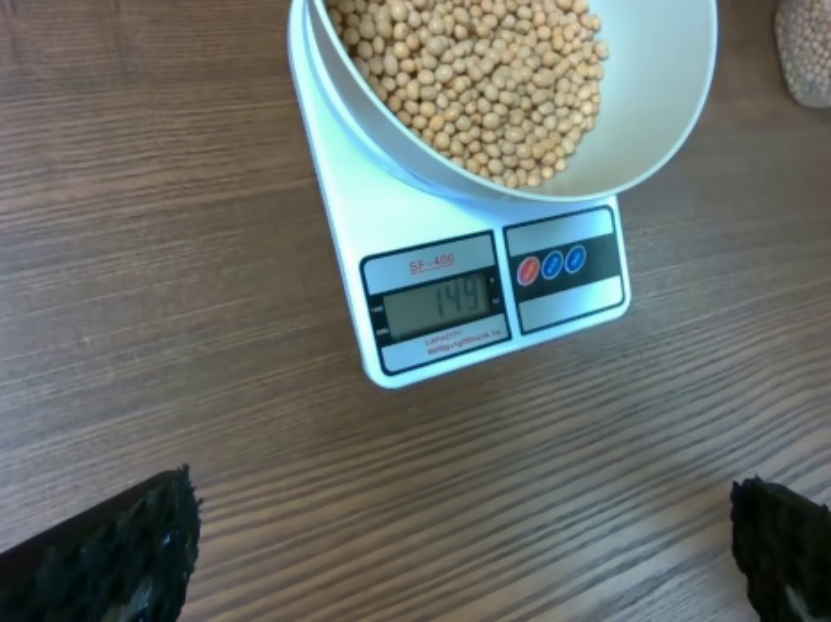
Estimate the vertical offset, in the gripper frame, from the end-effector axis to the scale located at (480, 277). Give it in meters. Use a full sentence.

The TCP, moving up or down in the end effector's frame to center on the scale located at (480, 277), needs to go 0.040 m down.

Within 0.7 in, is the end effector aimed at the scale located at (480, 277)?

nope

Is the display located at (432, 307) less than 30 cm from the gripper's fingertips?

yep

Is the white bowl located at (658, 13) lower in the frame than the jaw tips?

Nope.

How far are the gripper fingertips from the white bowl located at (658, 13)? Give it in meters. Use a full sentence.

Distance from the claw tips to the white bowl located at (658, 13) is estimated at 0.242 m.

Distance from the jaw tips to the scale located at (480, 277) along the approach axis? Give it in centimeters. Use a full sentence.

Projected onto the approach axis, the distance from the fingertips to the scale located at (480, 277) comes to 18.5 cm.

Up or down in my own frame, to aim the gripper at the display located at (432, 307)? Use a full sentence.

To aim directly at the display located at (432, 307), the end effector must shift, in its own frame, down.

